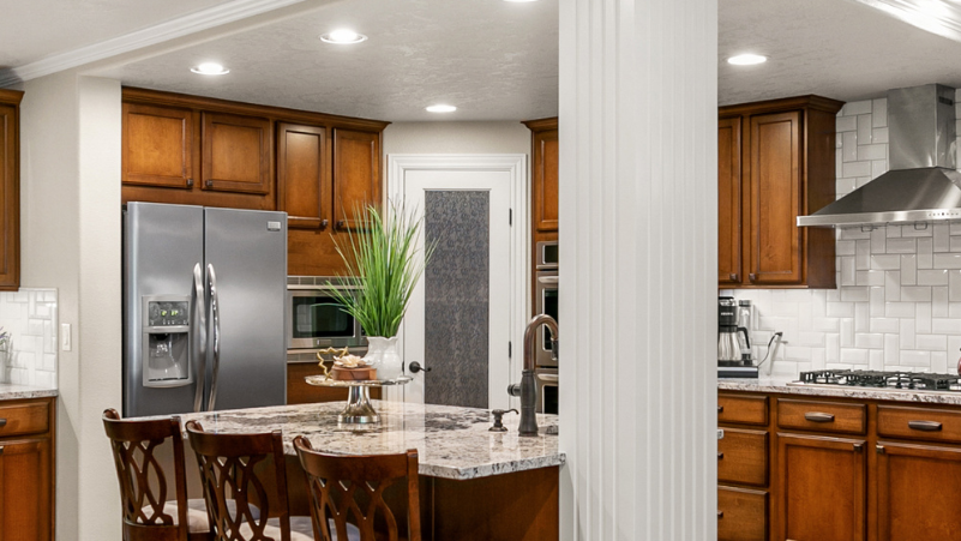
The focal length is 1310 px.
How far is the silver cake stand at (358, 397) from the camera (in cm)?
390.2
